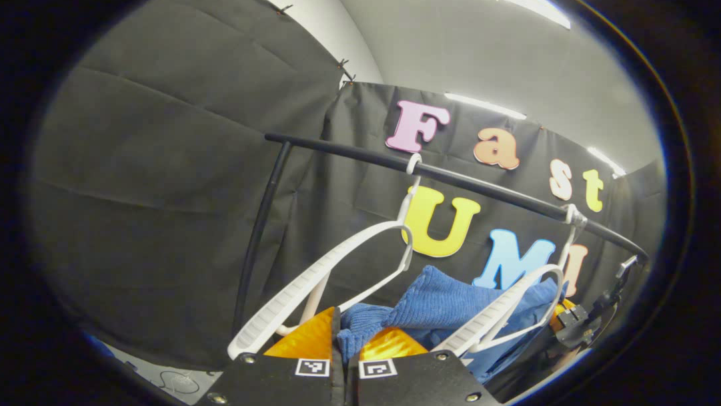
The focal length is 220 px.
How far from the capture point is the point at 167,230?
0.476 m

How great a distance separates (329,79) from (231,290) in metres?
1.368

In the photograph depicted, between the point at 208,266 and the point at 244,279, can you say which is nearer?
the point at 244,279

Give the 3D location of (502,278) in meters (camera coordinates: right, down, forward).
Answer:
(0.583, 0.346, 0.671)

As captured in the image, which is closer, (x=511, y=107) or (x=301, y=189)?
(x=301, y=189)

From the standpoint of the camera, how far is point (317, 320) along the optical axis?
0.338 feet

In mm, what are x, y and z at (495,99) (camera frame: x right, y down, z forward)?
(1848, -1532, 2082)

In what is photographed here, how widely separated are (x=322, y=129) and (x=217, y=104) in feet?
2.042

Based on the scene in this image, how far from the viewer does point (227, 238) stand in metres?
0.704

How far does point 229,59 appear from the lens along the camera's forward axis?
19.81 inches

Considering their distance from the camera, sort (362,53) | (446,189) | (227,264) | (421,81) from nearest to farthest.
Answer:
(227,264) → (446,189) → (362,53) → (421,81)

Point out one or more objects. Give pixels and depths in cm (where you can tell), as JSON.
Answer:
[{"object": "white hanger", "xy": [505, 311]}, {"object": "black rail", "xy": [479, 187], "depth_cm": 22.8}, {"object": "blue ribbed garment", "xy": [445, 300]}]

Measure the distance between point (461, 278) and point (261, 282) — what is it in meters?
0.885

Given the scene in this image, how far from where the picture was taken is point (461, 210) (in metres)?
0.839

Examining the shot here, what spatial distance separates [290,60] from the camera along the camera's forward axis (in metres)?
0.769

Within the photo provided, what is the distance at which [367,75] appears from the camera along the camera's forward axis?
2.012 m

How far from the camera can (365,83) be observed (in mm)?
1154

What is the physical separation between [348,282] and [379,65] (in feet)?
9.688
